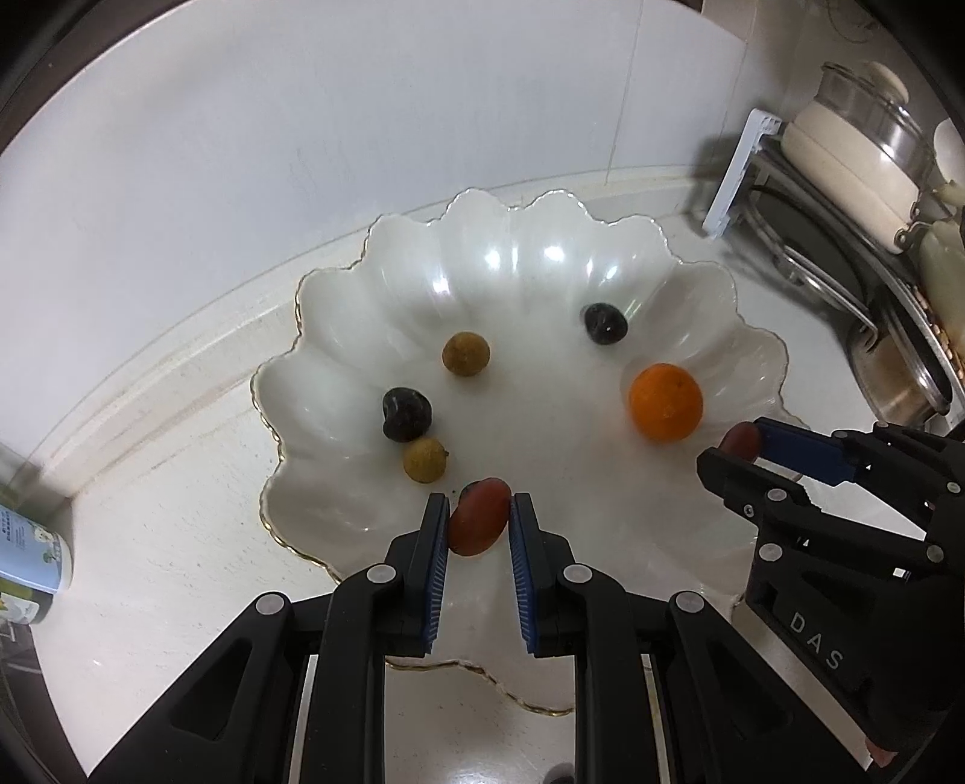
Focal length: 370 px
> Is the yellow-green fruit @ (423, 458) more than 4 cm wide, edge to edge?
No.
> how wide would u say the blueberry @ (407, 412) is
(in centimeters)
2.5 cm.
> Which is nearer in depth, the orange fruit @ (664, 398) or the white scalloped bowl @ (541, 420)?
The orange fruit.
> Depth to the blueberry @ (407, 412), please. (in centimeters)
19.0 cm.
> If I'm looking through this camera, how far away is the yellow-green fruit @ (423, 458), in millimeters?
182 mm.
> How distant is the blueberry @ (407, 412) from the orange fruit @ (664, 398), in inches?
5.5 in.
